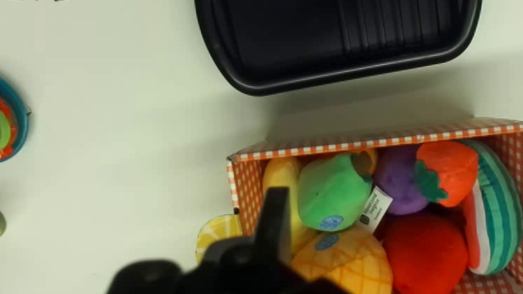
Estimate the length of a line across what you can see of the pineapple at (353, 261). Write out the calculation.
True span ≈ 8.1 cm
Endpoints: (307, 240), (392, 279)
Span in pixels = √((392 - 307)² + (279 - 240)²) = 94 px
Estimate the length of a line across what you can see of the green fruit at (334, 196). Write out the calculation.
True span ≈ 6.4 cm
Endpoints: (329, 158), (339, 230)
Span in pixels = √((339 - 329)² + (230 - 158)²) = 73 px
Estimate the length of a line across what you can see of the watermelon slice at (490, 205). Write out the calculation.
True span ≈ 4.9 cm
Endpoints: (461, 210), (519, 201)
Span in pixels = √((519 - 461)² + (210 - 201)²) = 59 px
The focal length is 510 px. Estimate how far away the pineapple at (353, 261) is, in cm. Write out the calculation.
Depth = focal length × true span / span in pixels = 510 × 8.1 / 94 = 43.9 cm
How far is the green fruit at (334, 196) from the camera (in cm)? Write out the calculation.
Depth = focal length × true span / span in pixels = 510 × 6.4 / 73 = 44.7 cm
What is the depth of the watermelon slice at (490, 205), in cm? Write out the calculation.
Depth = focal length × true span / span in pixels = 510 × 4.9 / 59 = 42.4 cm
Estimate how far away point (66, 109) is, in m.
0.518
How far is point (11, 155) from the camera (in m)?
0.517
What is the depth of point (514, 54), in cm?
49.9
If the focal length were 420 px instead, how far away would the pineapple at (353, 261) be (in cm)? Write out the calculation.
Depth = focal length × true span / span in pixels = 420 × 8.1 / 94 = 36.2 cm
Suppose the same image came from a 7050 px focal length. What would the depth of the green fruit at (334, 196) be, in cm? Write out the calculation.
Depth = focal length × true span / span in pixels = 7050 × 6.4 / 73 = 618.1 cm
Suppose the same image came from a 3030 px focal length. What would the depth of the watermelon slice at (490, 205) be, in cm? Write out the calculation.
Depth = focal length × true span / span in pixels = 3030 × 4.9 / 59 = 251.6 cm
